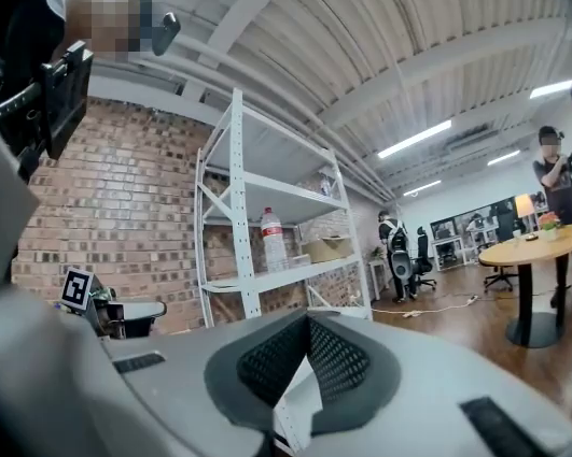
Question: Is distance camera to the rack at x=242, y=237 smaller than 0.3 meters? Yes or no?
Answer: No

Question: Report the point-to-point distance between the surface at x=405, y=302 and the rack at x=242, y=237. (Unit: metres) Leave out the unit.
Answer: 2.78

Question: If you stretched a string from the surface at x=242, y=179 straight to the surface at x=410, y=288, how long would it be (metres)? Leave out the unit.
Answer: 2.99

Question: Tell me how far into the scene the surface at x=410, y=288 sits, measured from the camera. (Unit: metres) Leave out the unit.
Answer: 2.17

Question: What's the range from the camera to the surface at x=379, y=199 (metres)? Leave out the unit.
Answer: 4.68

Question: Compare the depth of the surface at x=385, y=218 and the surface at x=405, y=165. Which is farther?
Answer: surface at x=405, y=165

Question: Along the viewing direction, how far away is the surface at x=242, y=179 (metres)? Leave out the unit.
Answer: 0.62

